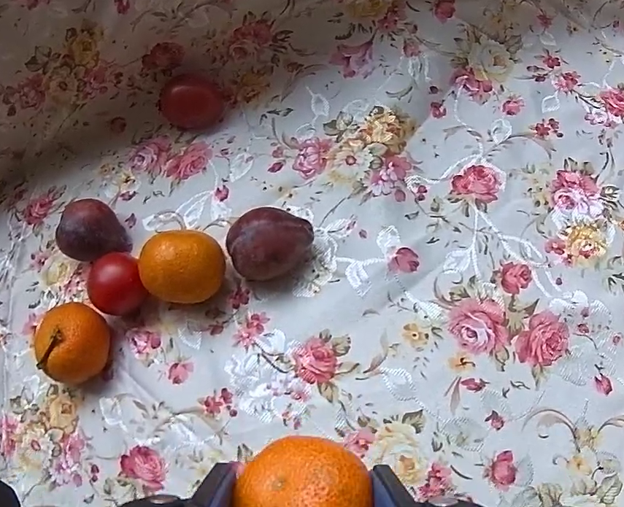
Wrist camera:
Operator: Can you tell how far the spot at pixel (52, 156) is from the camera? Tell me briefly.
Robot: Roughly 35.3 cm.
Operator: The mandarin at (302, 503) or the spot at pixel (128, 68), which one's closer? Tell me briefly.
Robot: The mandarin at (302, 503), it seems.
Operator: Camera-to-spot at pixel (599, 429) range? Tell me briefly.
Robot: About 22.2 cm.
